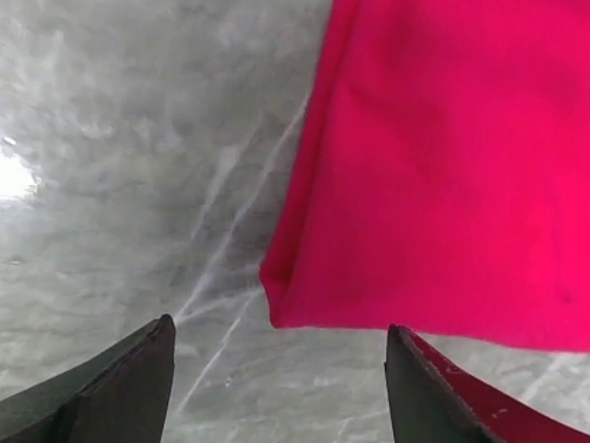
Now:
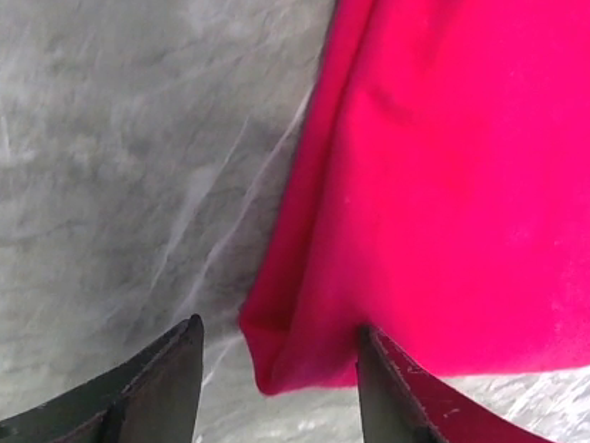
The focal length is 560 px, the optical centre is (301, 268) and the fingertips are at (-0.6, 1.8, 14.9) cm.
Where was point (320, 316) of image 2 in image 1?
[319, 268]
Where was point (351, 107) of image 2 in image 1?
[336, 101]
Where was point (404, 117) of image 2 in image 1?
[377, 109]
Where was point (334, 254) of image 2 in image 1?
[329, 217]
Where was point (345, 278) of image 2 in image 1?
[338, 240]
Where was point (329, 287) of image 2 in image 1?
[324, 247]
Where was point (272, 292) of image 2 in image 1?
[283, 251]
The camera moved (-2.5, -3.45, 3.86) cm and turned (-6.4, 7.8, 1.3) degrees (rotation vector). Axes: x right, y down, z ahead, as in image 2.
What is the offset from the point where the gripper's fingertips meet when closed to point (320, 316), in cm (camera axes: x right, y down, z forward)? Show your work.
In image 1: (319, 268)
Lens distortion: small
Corrected for the turn = (319, 268) rotated by (6.4, -7.8, -1.3) degrees = (242, 205)
Shift in y = 205 - 316 = -111 px
Pixels from centre = 205 - 268 = -63 px
Depth = (focal length * move down - pixels from centre * move ahead) / shift = (560 * (-3.45) - (-63) * 3.86) / (-111) = (-1932 - (-243.18)) / (-111) = -1688.82 / (-111) = 15.2 cm
Right of the camera = (x - centre x) * depth / focal length = (320 - 301) * 15.2 / 560 = 0.5 cm
Down from the camera = (y - centre y) * depth / focal length = (316 - 268) * 15.2 / 560 = 1.3 cm
Offset = (right, down, depth) - fingertips = (0.5, 1.3, 15.2) - (-0.6, 1.8, 14.9) = (1.1, -0.5, 0.3) cm
Between the fingers? maybe
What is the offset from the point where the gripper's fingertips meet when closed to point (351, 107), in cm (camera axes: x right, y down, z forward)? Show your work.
In image 1: (336, 101)
Lens distortion: small
Corrected for the turn = (336, 101) rotated by (6.4, -7.8, -1.3) degrees = (255, 30)
Shift in x = 255 - 351 = -96 px
Pixels from centre = 255 - 301 = -46 px
Depth = (focal length * move right - pixels from centre * move ahead) / shift = (560 * (-2.5) - (-46) * 3.86) / (-96) = (-1400 - (-177.56)) / (-96) = -1222.44 / (-96) = 12.7 cm
Right of the camera = (x - centre x) * depth / focal length = (351 - 301) * 12.7 / 560 = 1.1 cm
Down from the camera = (y - centre y) * depth / focal length = (107 - 268) * 12.7 / 560 = -3.7 cm
Offset = (right, down, depth) - fingertips = (1.1, -3.7, 12.7) - (-0.6, 1.8, 14.9) = (1.7, -5.5, -2.2) cm
Between the fingers? no
